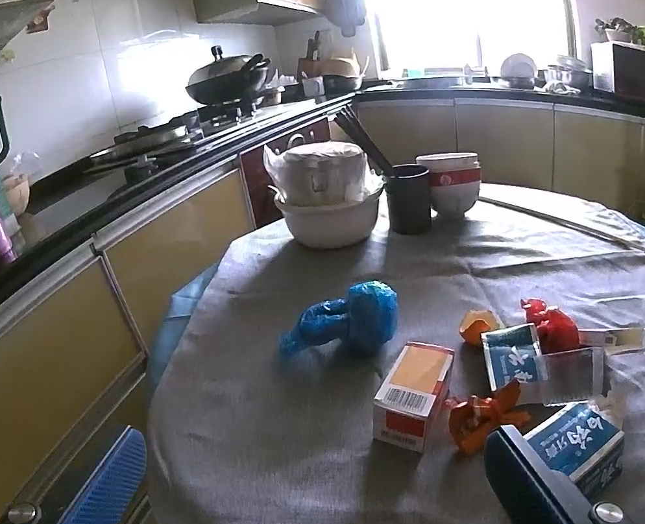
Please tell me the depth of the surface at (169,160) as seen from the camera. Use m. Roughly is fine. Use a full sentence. Seen from the camera, the surface at (169,160) lies at a depth of 0.75 m.
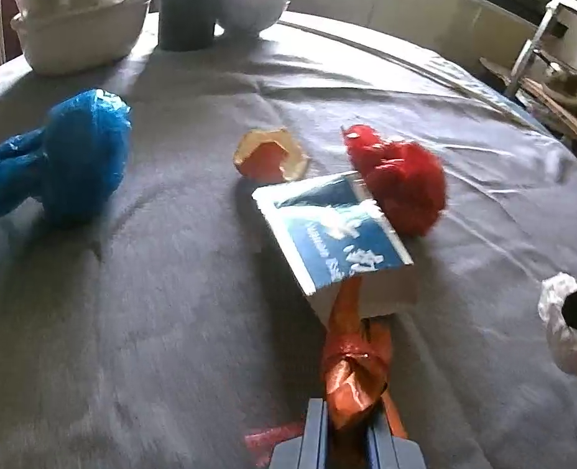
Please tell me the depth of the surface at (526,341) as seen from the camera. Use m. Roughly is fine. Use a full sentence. Seen from the camera, the surface at (526,341) lies at a depth of 0.19 m.
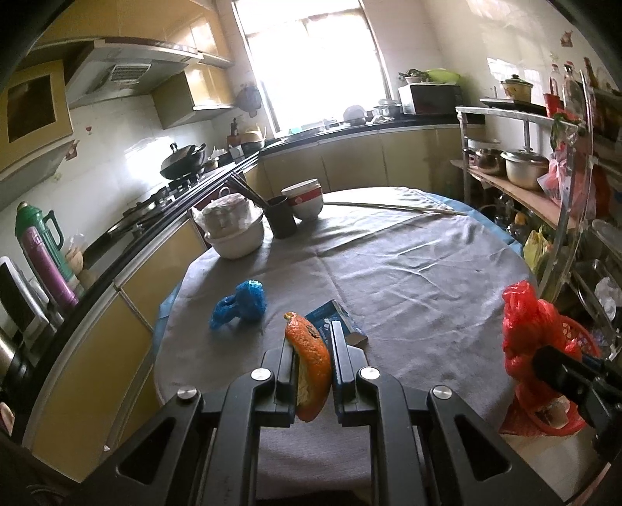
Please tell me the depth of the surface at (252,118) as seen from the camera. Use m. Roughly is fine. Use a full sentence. Seen from the camera, the surface at (252,118) lies at a depth of 1.85 m.
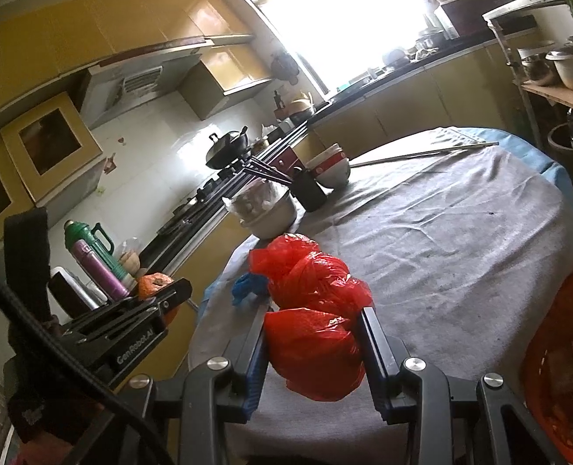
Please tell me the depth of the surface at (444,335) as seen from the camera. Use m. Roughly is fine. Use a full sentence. Seen from the camera, the surface at (444,335) lies at a depth of 0.22 m.
